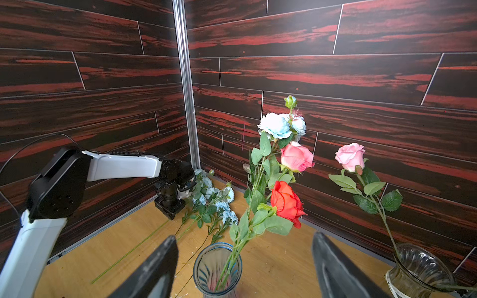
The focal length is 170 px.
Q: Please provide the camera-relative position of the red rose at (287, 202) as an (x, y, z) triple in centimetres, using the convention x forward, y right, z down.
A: [30.6, 8.4, 9.3]
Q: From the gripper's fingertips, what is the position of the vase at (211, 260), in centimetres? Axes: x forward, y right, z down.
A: [28.8, -7.0, 19.1]
